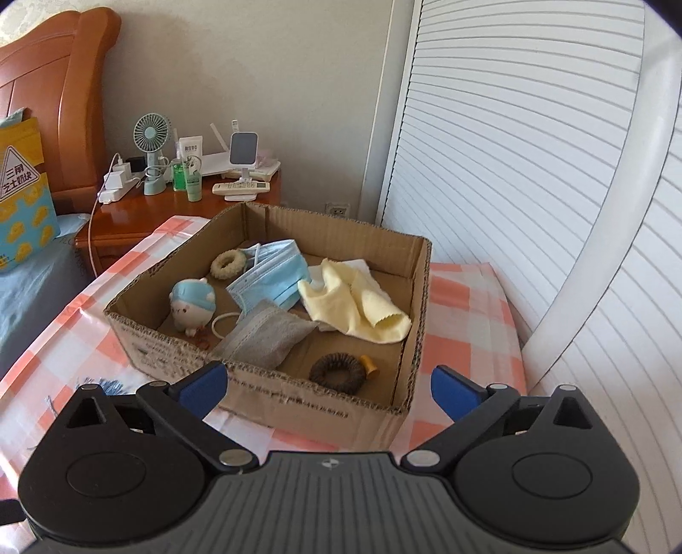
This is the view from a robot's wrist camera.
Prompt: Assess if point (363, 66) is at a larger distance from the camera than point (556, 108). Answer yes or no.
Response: yes

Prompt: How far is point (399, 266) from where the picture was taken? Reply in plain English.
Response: Roughly 39.7 centimeters.

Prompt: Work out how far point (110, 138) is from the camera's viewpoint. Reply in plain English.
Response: The depth is 73.8 centimeters.

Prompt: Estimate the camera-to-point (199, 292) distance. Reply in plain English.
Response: Roughly 27.6 centimeters from the viewpoint.

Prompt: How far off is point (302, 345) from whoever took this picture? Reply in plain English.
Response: Its depth is about 29.2 centimeters.

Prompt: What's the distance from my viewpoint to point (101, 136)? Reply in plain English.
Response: That's 62.6 centimeters.

